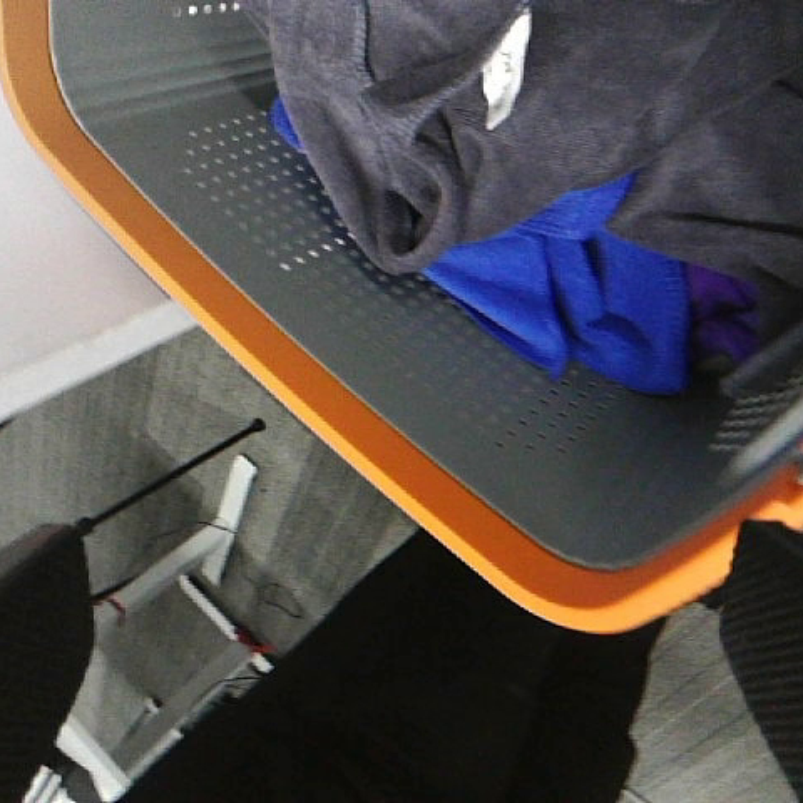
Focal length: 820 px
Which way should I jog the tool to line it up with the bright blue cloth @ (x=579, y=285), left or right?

right

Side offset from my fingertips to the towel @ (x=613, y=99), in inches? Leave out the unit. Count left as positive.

-3.1

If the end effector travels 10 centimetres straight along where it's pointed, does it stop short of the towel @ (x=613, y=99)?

Yes.

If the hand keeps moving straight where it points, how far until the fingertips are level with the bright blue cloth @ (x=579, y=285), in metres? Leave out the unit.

0.285

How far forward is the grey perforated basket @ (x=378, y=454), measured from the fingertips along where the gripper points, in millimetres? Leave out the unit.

204

